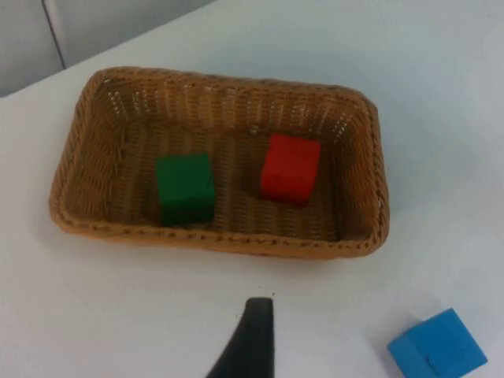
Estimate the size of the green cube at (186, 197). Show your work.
Real size ≈ 6.4 cm
Edge pixels: (181, 155), (190, 223)
Size in the image = √((190 − 181)² + (223 − 155)²) = 69 px
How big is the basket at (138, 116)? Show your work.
Real size ≈ 29.2 cm
Edge pixels: (64, 148), (384, 179)
Size in the image = √((384 − 64)² + (179 − 148)²) = 321 px
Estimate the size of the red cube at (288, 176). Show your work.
Real size ≈ 6.5 cm
Edge pixels: (283, 202), (296, 137)
Size in the image = √((296 − 283)² + (202 − 137)²) = 66 px
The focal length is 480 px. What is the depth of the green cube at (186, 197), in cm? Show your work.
Depth = focal length × real size / size in the image = 480 × 6.4 / 69 = 44.5 cm
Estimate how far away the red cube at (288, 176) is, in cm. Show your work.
Depth = focal length × real size / size in the image = 480 × 6.5 / 66 = 47.3 cm
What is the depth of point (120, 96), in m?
0.500
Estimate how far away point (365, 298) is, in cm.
45.6
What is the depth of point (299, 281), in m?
0.459
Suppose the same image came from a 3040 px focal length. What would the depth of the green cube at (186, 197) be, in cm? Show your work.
Depth = focal length × real size / size in the image = 3040 × 6.4 / 69 = 282.0 cm
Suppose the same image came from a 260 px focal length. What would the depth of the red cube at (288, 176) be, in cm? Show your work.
Depth = focal length × real size / size in the image = 260 × 6.5 / 66 = 25.6 cm
